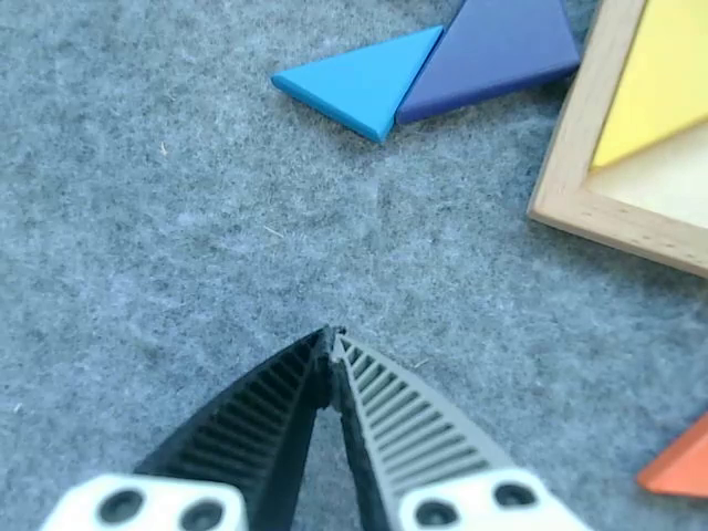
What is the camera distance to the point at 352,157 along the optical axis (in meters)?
0.135

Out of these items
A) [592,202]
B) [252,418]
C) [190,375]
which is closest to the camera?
[252,418]

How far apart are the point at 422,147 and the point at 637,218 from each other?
0.054m

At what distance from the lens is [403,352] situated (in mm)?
130

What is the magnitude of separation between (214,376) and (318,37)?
0.097 metres

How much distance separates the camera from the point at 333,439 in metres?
0.129

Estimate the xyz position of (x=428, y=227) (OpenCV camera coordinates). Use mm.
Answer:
(19, -10, 131)

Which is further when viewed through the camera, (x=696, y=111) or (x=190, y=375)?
(x=190, y=375)

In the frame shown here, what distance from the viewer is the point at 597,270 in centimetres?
12.6

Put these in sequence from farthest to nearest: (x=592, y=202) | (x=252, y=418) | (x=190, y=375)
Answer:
(x=190, y=375) > (x=592, y=202) > (x=252, y=418)

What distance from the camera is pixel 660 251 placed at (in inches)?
4.54

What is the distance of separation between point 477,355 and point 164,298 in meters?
0.086

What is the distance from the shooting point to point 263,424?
0.312ft

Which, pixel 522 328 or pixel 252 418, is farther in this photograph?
pixel 522 328

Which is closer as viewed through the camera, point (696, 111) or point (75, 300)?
point (696, 111)

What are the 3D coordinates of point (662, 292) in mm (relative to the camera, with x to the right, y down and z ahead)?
(76, 7, 123)

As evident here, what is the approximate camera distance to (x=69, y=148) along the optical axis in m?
0.145

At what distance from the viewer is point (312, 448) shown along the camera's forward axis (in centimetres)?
13.0

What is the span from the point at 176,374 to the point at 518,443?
0.092m

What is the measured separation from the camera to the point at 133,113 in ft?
0.470

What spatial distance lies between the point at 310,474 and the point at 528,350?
2.53 inches

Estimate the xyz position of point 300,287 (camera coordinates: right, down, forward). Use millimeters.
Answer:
(-15, 6, 135)

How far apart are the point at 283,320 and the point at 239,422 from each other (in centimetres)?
4.3
